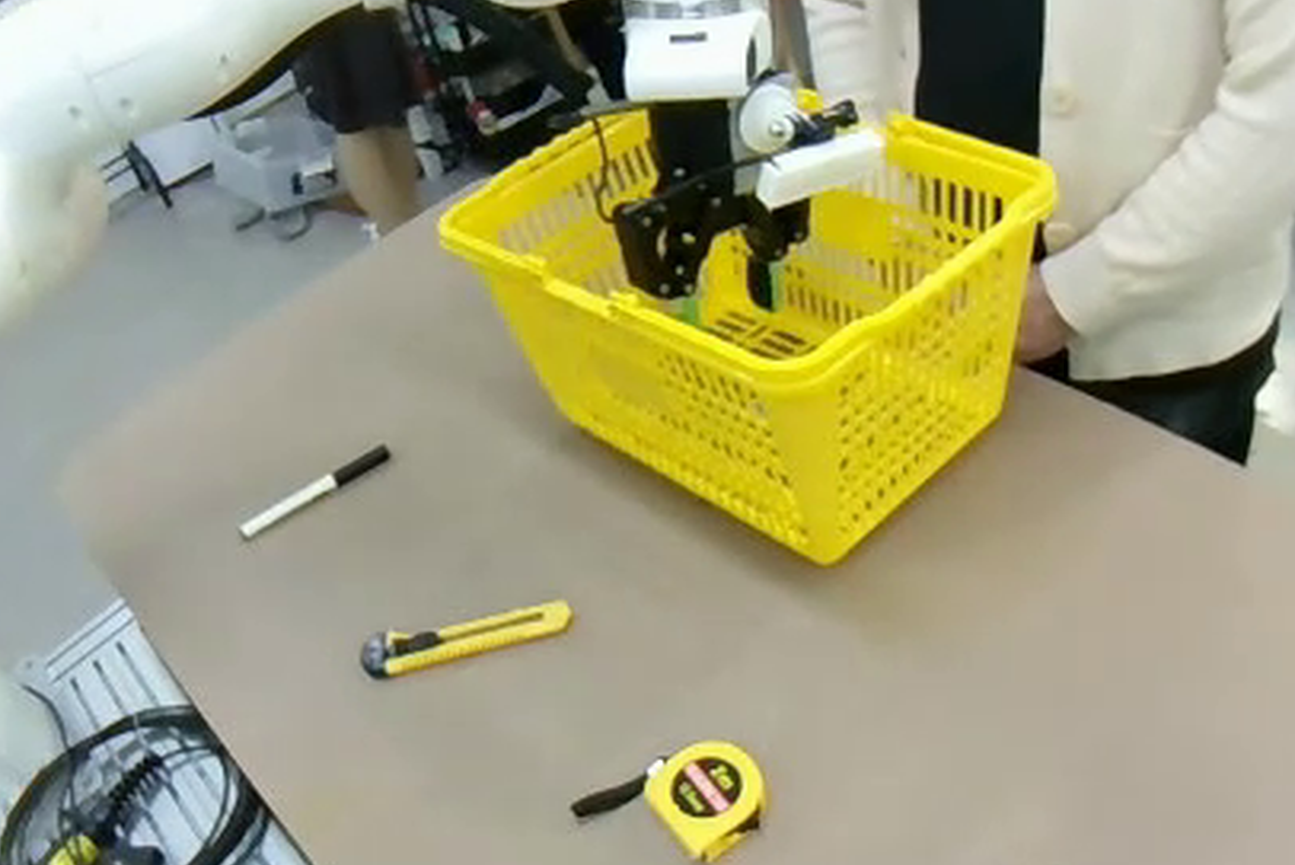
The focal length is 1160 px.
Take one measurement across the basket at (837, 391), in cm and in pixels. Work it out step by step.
Actual size ≈ 38.5 cm
Edge pixels: (441, 237), (1008, 379)
Apparent size = sqrt((1008 - 441)^2 + (379 - 237)^2) = 585 px
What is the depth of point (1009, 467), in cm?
74.3
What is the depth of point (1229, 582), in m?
0.639
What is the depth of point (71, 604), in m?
2.359
